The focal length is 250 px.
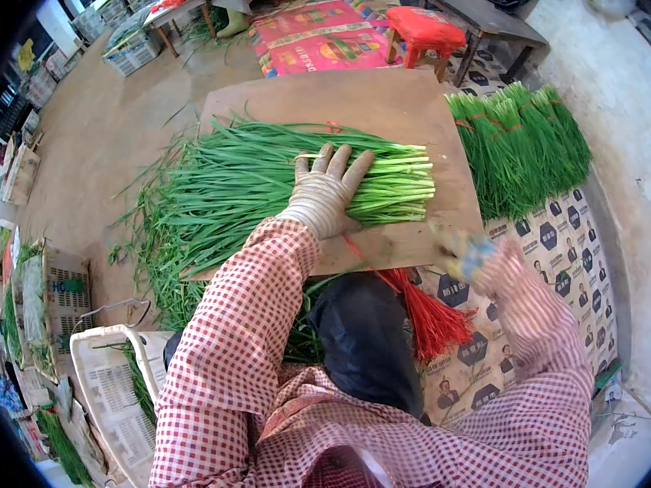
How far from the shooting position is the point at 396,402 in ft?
1.09

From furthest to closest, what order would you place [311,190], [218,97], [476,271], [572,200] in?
[572,200] → [218,97] → [311,190] → [476,271]

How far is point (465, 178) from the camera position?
42.7 centimetres

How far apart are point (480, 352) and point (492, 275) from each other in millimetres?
640

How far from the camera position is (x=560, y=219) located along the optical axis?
0.78 metres

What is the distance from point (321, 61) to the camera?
997 mm

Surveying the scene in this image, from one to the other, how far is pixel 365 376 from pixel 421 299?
0.45 metres

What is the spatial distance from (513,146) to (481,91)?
0.44m

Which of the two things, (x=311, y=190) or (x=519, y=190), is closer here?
(x=311, y=190)

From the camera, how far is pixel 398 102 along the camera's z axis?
0.47 metres

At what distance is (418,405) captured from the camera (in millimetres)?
348

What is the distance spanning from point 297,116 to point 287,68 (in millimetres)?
779

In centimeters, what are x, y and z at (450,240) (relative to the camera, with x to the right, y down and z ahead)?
(18.1, -0.5, 33.1)

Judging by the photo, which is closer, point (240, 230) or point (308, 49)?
point (240, 230)

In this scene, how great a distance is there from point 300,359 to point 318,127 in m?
0.56

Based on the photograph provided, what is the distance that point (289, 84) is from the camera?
0.49 m

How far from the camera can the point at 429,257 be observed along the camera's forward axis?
0.38 m

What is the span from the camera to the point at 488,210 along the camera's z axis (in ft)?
2.44

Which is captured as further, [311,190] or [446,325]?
[446,325]

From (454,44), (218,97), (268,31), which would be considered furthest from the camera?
(268,31)

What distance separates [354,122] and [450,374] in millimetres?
830

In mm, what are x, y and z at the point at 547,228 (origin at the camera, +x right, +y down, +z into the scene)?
(982, -63, 781)

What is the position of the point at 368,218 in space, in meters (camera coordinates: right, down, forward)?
(0.071, -0.042, 0.405)
